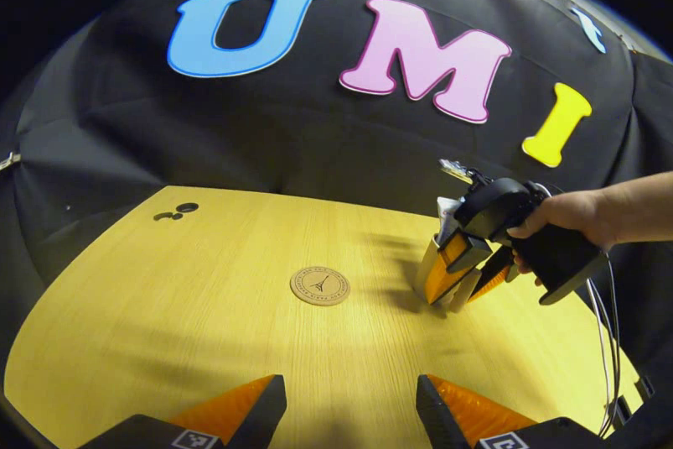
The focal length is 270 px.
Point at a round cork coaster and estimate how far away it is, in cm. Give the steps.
Position in the image: (320, 285)
Edges: (290, 286), (349, 286)
Apparent size = 349 − 290 = 59 px
True size ≈ 8.9 cm
Depth = focal length × true size / apparent size = 270 × 8.9 / 59 = 40.7 cm
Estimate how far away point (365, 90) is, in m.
0.43
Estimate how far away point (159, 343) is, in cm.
23.8
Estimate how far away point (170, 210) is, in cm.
46.5
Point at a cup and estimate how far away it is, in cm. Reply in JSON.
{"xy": [430, 263], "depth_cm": 38.9}
